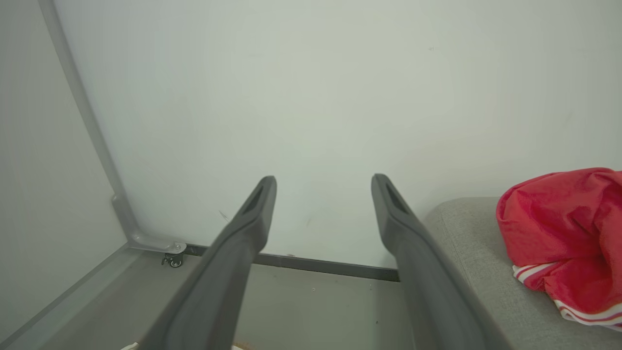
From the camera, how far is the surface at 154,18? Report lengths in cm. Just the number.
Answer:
50
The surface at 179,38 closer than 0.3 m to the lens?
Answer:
No
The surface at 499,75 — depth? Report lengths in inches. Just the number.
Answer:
17
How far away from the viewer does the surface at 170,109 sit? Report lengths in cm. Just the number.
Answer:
60
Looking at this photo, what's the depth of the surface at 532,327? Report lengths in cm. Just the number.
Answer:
23
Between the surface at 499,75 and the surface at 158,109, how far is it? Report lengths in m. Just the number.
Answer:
0.74
